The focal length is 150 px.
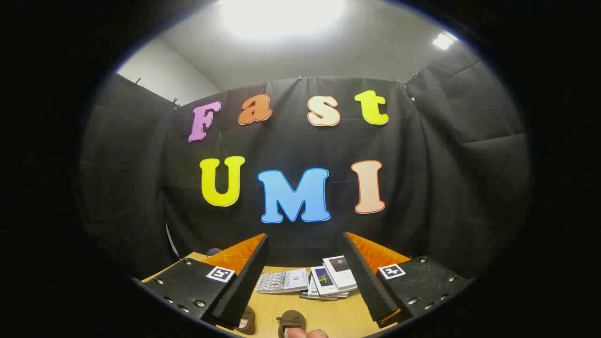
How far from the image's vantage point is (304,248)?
714 mm

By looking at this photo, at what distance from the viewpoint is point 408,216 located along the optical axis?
69.8 cm

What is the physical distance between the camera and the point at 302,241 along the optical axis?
0.719 metres

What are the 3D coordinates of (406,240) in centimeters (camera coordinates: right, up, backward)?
(59.4, -43.5, -67.8)

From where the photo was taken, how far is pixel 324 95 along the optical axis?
33.04 inches

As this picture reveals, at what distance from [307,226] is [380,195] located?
41.6 centimetres

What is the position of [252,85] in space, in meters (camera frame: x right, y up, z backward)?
(-0.377, 0.740, -0.887)

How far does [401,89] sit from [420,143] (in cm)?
52.6

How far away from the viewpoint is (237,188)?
2.549ft

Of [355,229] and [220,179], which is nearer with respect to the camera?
[355,229]

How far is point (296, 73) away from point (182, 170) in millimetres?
2348

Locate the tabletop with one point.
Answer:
(338, 319)

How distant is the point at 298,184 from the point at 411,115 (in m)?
0.907

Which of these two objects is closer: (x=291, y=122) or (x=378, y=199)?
(x=378, y=199)

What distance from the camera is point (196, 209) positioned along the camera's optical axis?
2.599ft

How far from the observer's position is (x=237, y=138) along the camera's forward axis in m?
0.822

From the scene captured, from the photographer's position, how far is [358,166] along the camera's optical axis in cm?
75.5
